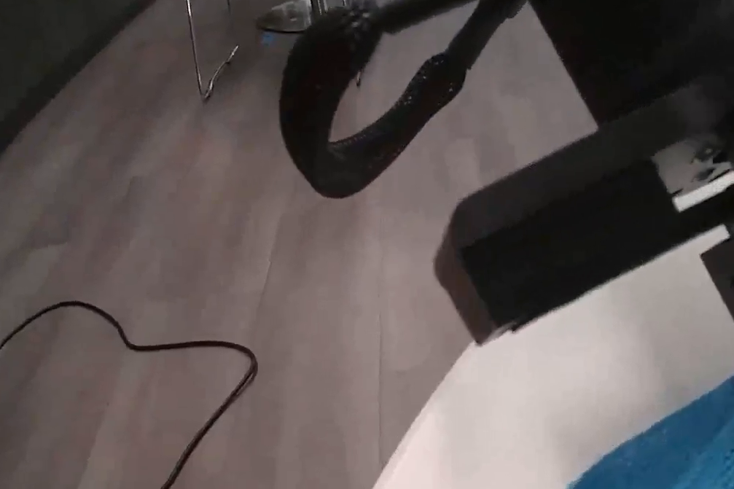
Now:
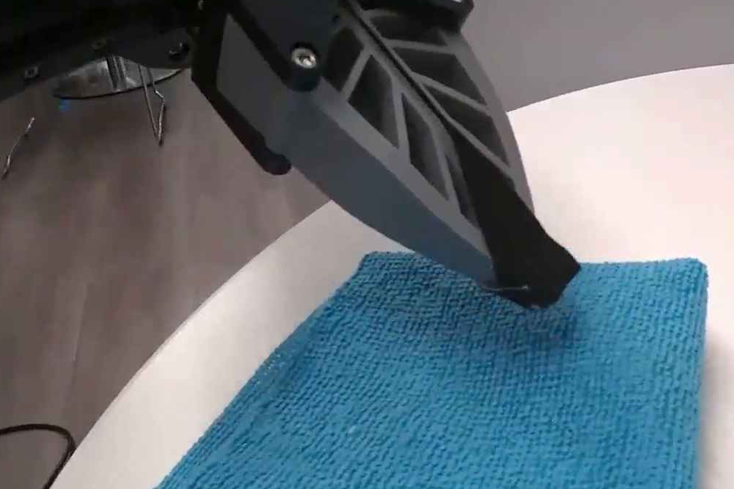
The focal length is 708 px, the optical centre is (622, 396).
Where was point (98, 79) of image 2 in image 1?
[300, 14]
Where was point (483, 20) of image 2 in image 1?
out of view
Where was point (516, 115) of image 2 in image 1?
out of view
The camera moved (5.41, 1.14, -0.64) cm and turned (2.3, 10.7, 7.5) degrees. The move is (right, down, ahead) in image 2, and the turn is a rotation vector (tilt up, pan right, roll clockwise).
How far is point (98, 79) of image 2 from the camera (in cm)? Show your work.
Same point in image 1: (300, 14)
Lens distortion: too large to triangulate
Depth by eye ≈ 271.0 cm
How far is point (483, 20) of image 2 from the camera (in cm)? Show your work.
Same point in image 1: out of view, so can't triangulate
Depth by eye ≈ 80.2 cm
